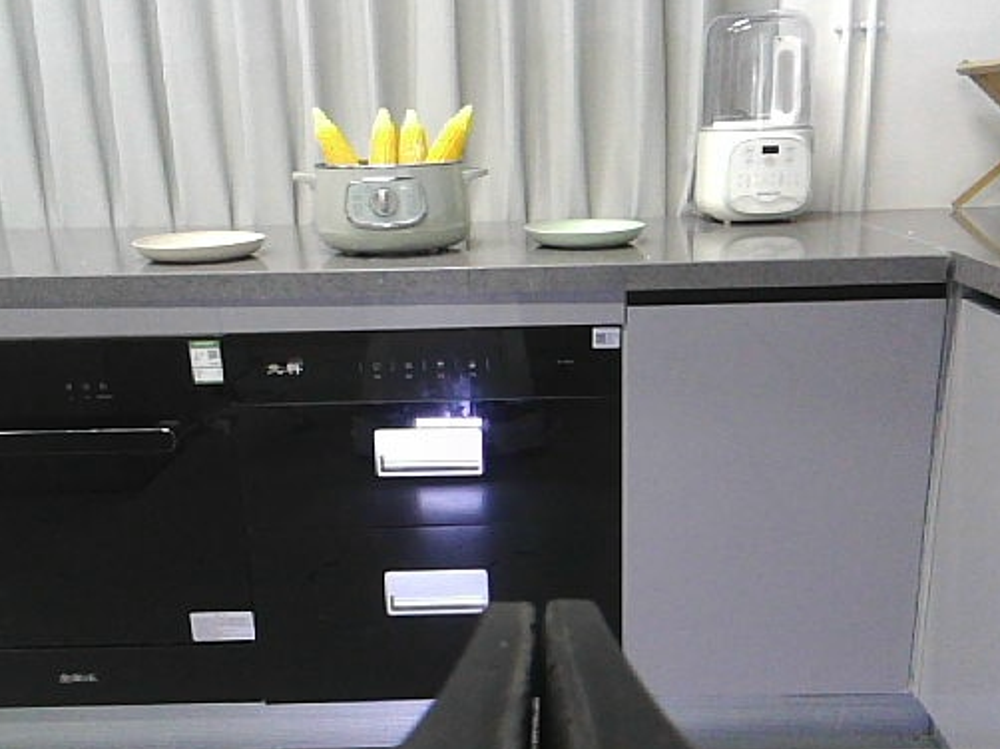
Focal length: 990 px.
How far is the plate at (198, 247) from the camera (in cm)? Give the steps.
True size ≈ 17.9 cm
Edge pixels: (134, 247), (257, 247)
Size in pixels = 257 - 134 = 123 px
Distance from the camera = focal length * true size / size in pixels = 990 * 17.9 / 123 = 144.1 cm
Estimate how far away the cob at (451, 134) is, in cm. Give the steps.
True size ≈ 8.6 cm
Edge pixels: (443, 159), (460, 108)
Size in pixels = sqrt((460 - 443)^2 + (159 - 108)^2) = 54 px
Distance from the camera = focal length * true size / size in pixels = 990 * 8.6 / 54 = 157.7 cm
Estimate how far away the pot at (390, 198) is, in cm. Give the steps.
True size ≈ 12.4 cm
Edge pixels: (390, 167), (391, 252)
Size in pixels = sqrt((391 - 390)^2 + (252 - 167)^2) = 85 px
Distance from the camera = focal length * true size / size in pixels = 990 * 12.4 / 85 = 144.4 cm
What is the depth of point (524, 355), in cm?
144.8
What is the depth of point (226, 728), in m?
1.656
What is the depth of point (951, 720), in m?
1.462
